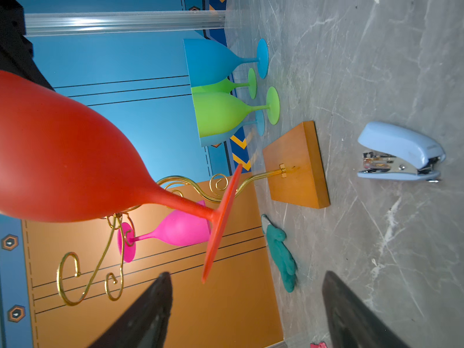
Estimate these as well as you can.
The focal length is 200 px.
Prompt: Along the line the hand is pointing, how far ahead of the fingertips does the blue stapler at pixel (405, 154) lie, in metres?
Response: 0.073 metres

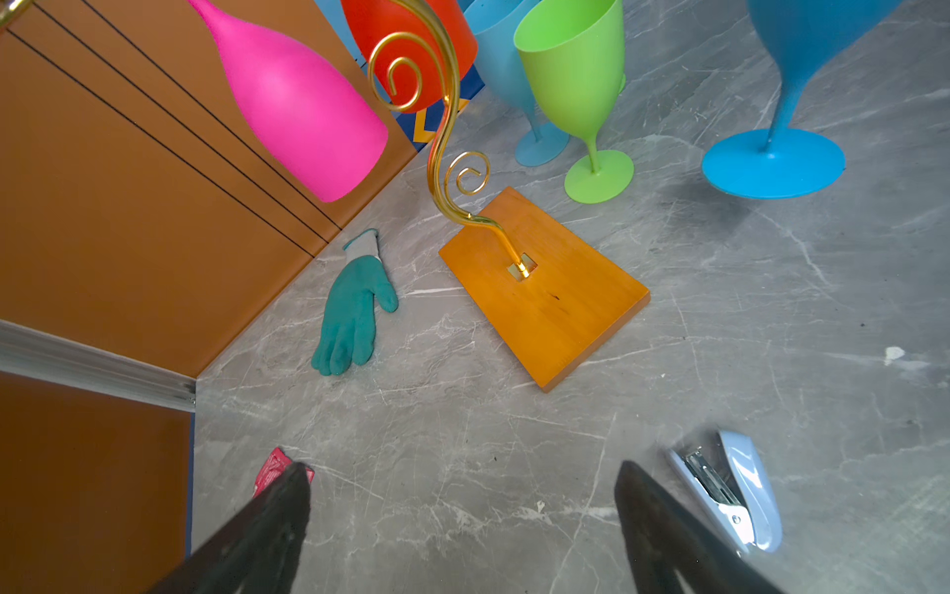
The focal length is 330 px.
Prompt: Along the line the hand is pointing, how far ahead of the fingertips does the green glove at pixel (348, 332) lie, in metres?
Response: 0.309 metres

